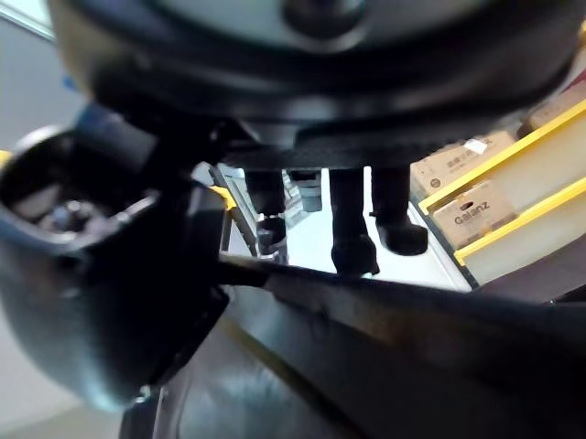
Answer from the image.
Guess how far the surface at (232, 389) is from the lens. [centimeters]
9.9 centimeters.

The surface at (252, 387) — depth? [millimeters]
88 millimeters.

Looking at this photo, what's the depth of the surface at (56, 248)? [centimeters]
4.8 centimeters.

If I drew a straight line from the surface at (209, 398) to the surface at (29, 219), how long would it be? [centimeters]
10.2 centimeters.

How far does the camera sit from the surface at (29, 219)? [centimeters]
5.2 centimeters.

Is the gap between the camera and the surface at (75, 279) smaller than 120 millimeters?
Yes.

